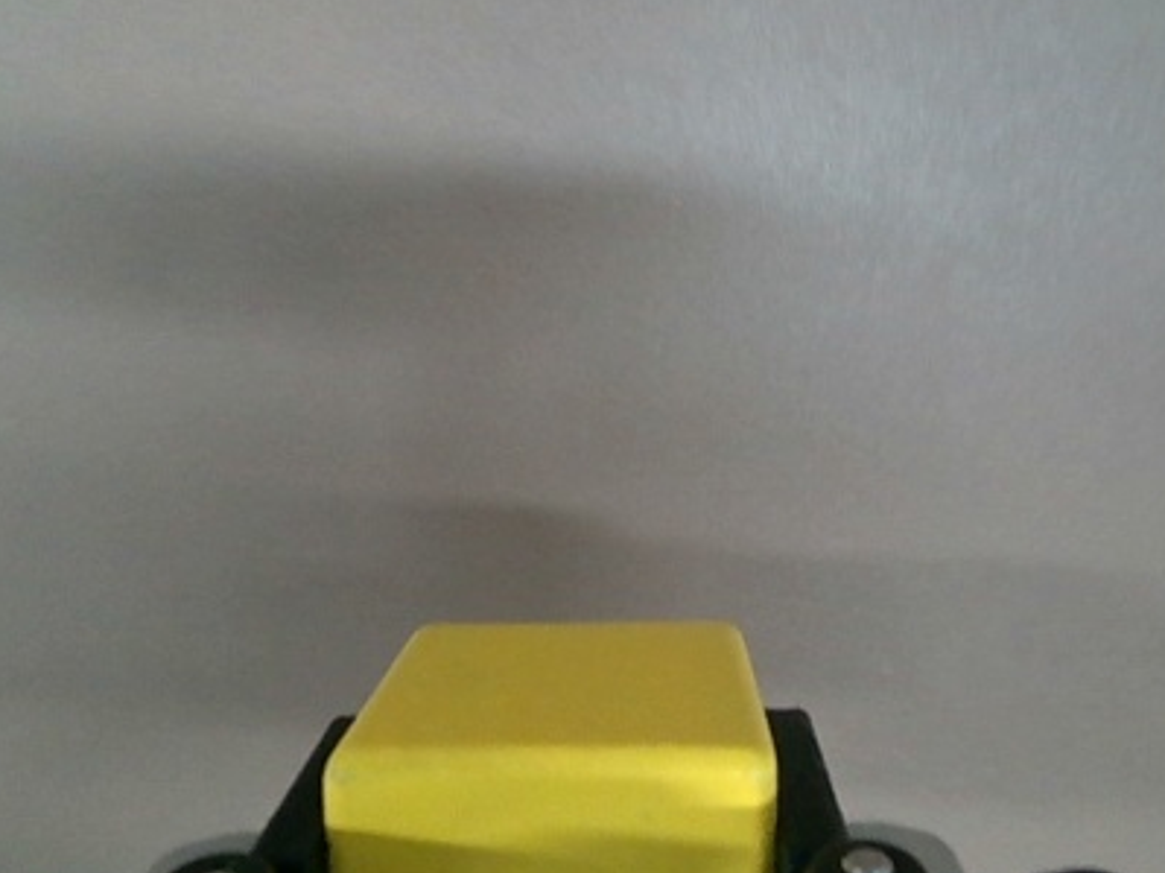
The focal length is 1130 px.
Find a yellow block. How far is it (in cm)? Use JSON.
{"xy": [550, 789], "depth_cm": 12.4}
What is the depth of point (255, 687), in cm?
23.8
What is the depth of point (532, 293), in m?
0.224
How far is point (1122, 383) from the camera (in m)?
0.226
